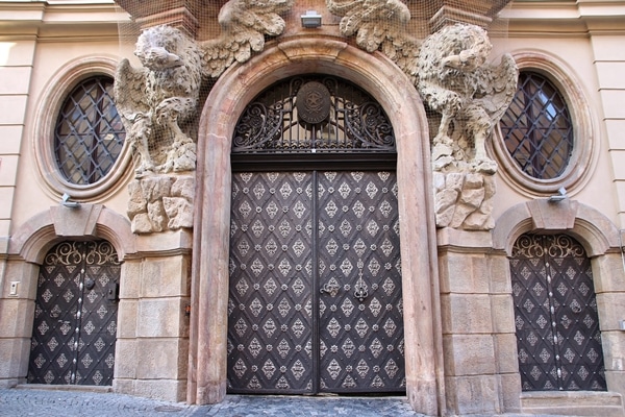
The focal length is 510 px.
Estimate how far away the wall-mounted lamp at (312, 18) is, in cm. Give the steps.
Opposite edges: (300, 18), (321, 18)
Physical size ≈ 28.3 cm
Size in pixels = 321 - 300 = 21 px
Distance from the camera = focal length · physical size / size in pixels = 510 · 28.3 / 21 = 687.3 cm
